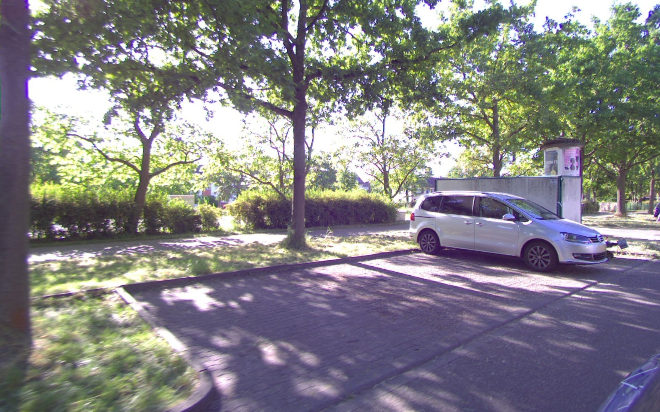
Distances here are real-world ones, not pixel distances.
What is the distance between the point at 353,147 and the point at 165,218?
1451 cm

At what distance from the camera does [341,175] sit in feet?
173

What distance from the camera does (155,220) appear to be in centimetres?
1582

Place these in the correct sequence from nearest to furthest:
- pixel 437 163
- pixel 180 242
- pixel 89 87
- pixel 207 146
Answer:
pixel 89 87 → pixel 180 242 → pixel 207 146 → pixel 437 163

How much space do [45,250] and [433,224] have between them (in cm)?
1134

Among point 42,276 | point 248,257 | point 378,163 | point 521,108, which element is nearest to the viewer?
point 42,276

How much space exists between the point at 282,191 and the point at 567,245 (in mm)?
56207

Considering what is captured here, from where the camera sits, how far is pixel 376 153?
71.7 feet

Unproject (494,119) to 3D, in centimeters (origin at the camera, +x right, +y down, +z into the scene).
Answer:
(824, -415, 1840)

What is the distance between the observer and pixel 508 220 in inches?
339

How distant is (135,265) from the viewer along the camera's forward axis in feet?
26.3

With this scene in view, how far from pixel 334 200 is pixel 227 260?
42.2 feet

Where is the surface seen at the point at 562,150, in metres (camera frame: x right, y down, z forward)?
(9.99, -2.31, 15.83)

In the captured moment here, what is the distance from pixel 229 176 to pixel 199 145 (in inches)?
1548

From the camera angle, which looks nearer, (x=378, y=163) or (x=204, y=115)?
(x=204, y=115)

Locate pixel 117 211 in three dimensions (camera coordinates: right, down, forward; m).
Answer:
(-8.37, 0.22, 14.82)

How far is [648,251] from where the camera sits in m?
10.5

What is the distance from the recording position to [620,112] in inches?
802

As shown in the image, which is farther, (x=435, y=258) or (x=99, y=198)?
(x=99, y=198)

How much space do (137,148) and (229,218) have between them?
5.24 meters

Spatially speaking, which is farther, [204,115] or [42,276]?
[204,115]

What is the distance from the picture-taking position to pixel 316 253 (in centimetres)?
934

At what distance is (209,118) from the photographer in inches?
530
